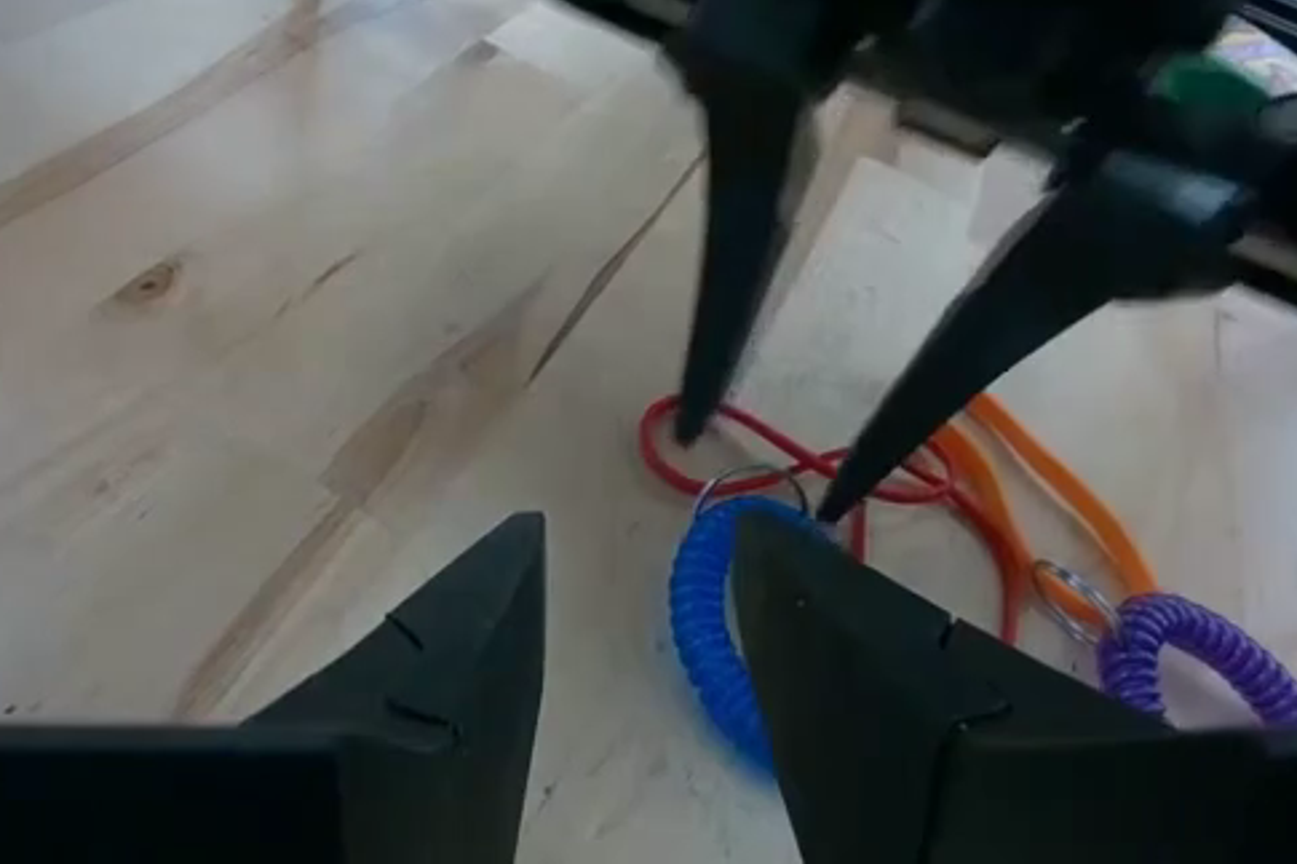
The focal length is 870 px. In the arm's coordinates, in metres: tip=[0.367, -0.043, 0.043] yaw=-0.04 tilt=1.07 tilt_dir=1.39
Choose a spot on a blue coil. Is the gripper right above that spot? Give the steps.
Blue coil: at (710, 659)
Going straight down, the gripper lands at: (539, 710)
Offset right in the picture ≈ 0.030 m
Offset up in the picture ≈ 0.008 m
Picture right, in the arm's axes = (cos(yaw), sin(yaw)) = (cos(-0.04), sin(-0.04)) = (0.999, -0.040)
Picture up, in the arm's axes = (-sin(yaw), cos(yaw)) = (0.040, 0.999)
Move = offset right × picture right + offset up × picture up = 0.030 × (0.999, -0.040) + 0.008 × (0.040, 0.999) = (0.030, 0.007) m
Target = tip + move = (0.367, -0.043) + (0.030, 0.007) = (0.397, -0.036) m
Length of the move = √(0.030² + 0.007²) = 0.031 m
Lined up (within 0.02 m)? 0.031 ≥ 0.02, so no
